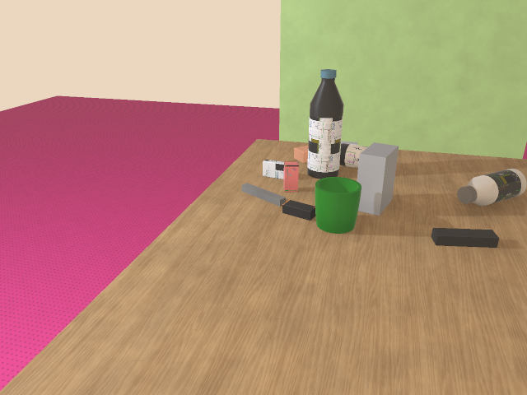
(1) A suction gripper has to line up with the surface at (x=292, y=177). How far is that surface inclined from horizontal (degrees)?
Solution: roughly 90°
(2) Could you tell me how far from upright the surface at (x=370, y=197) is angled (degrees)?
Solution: roughly 0°
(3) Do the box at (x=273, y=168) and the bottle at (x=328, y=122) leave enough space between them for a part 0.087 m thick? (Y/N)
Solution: N
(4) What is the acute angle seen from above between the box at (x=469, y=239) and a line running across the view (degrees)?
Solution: roughly 5°
